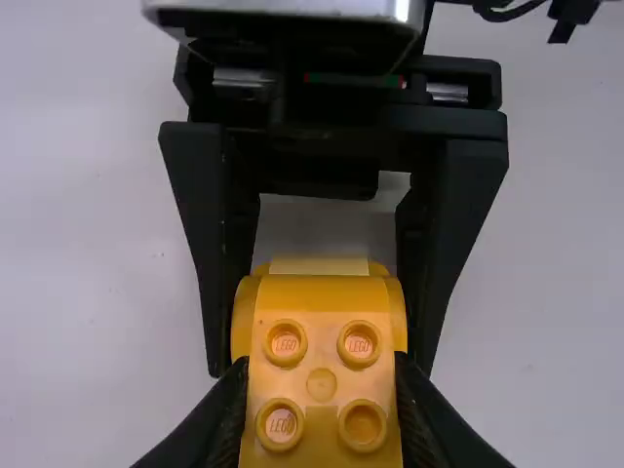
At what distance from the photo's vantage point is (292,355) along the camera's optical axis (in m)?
0.08

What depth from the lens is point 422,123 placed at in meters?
0.10

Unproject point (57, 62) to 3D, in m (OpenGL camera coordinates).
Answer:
(-0.171, 0.113, -0.245)

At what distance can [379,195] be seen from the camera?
18.1cm

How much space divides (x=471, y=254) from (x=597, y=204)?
0.231 ft

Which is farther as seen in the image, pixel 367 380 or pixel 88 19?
pixel 88 19

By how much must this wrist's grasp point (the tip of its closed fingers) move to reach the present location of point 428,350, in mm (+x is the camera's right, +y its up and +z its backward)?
(32, 0, -20)

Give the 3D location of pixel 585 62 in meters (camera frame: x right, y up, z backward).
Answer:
(0.165, 0.109, -0.235)

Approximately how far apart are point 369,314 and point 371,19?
6.0 centimetres

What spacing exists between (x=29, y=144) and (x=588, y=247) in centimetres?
28.3

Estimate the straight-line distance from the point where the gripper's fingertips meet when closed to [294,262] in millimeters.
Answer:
36

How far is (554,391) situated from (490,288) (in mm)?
42

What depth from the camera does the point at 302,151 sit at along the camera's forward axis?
122mm

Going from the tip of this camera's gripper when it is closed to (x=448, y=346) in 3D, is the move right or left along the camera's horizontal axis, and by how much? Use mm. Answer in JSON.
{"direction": "right", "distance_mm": 48}

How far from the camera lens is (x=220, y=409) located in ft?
0.22

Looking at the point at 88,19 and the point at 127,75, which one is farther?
the point at 88,19

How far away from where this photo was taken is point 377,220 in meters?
0.17

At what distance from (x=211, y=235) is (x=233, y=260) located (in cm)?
1.4

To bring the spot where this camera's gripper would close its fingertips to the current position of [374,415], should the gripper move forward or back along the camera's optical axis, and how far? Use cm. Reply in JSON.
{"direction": "back", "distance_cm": 1.8}

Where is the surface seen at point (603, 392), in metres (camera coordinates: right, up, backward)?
(0.100, -0.055, -0.133)

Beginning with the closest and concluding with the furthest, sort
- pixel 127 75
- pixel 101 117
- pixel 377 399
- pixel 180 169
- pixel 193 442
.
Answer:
pixel 193 442
pixel 377 399
pixel 180 169
pixel 101 117
pixel 127 75

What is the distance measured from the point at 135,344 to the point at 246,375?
0.09 metres

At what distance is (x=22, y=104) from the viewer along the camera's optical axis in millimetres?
223

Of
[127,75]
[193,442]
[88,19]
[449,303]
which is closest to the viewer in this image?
[193,442]

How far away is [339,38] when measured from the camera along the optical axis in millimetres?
70

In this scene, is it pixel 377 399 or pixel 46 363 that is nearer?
pixel 377 399

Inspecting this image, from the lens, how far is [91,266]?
16.3 cm
